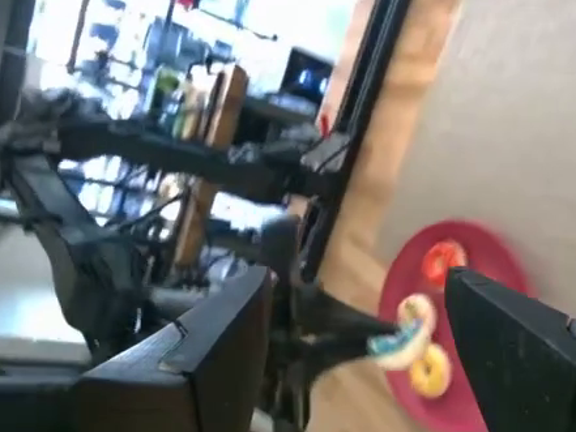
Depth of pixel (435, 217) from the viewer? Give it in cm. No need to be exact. 46
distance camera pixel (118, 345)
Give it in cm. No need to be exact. 32
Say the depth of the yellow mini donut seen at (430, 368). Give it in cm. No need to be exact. 40
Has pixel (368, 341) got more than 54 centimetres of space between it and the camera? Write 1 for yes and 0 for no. 0
